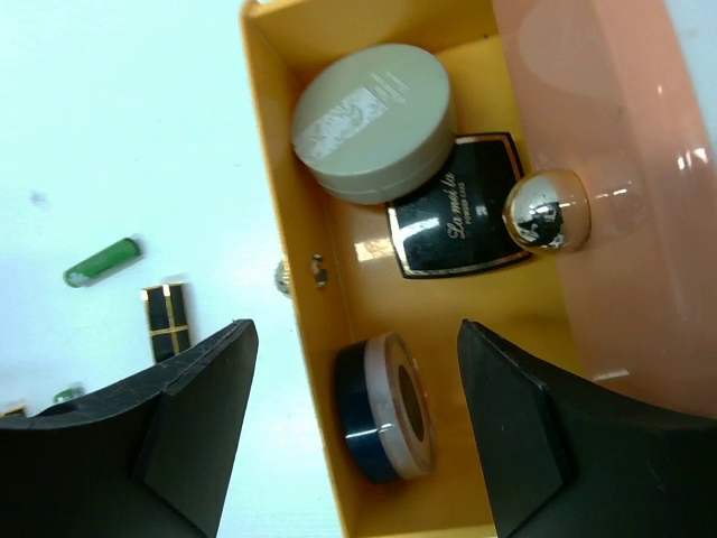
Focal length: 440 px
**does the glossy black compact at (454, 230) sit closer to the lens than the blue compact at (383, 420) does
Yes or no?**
No.

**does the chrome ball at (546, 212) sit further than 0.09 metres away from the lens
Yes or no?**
Yes.

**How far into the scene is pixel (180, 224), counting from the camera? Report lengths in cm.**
About 37.0 centimetres.

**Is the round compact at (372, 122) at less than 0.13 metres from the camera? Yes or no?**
No.

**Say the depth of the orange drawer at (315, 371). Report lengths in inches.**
About 6.9 inches.

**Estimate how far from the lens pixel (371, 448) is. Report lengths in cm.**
About 17.3 centimetres.

